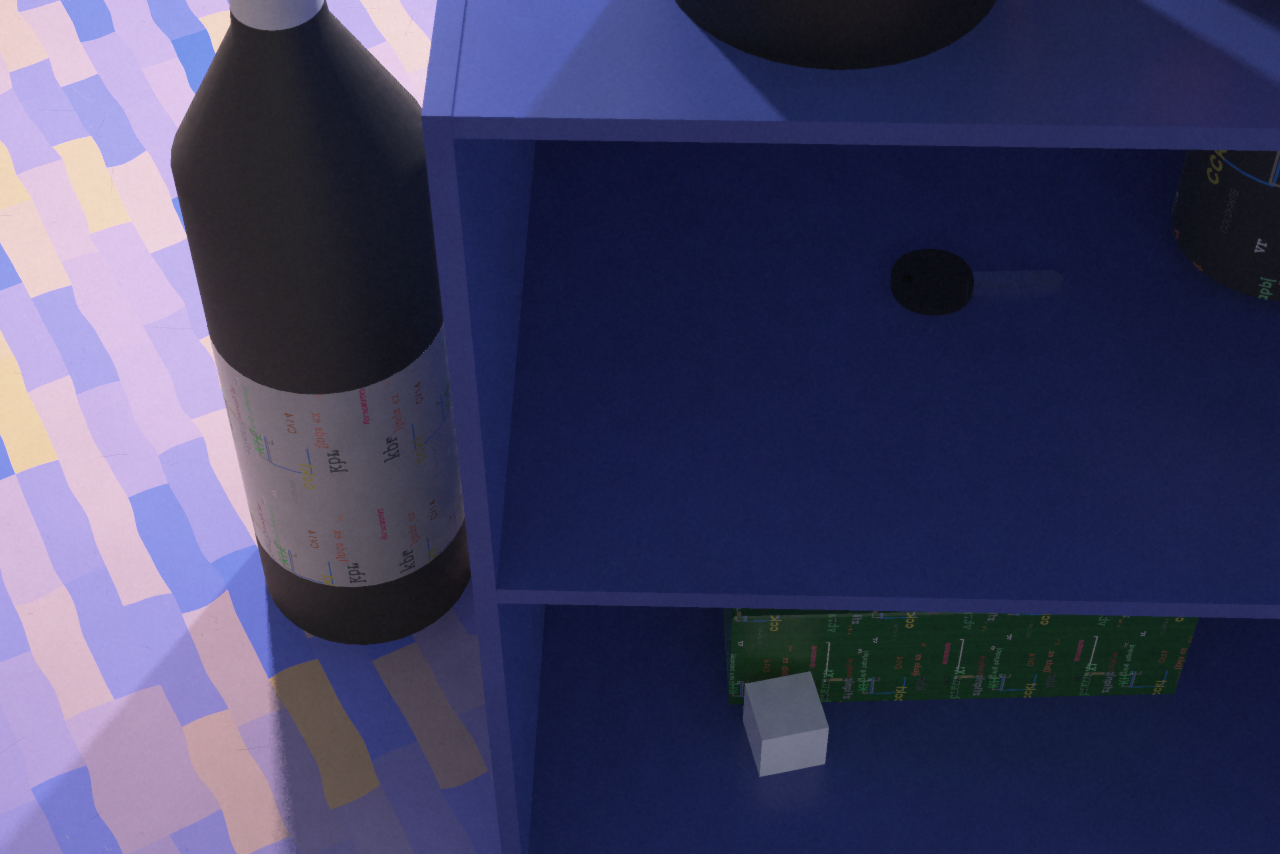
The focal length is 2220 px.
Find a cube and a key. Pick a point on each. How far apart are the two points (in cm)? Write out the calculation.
Cube: at (785, 723), depth ≈ 83.5 cm
Key: at (951, 281), depth ≈ 74.9 cm
Gap across the image ≈ 16.9 cm
Depth gap = 83.5 − 74.9 = 8.6 cm
Distance = √(gap across the image² + depth gap²) = √(16.9² + 8.6²) = 19.0 cm
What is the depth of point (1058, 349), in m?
0.734
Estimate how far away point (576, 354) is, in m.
0.734
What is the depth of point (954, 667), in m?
0.854
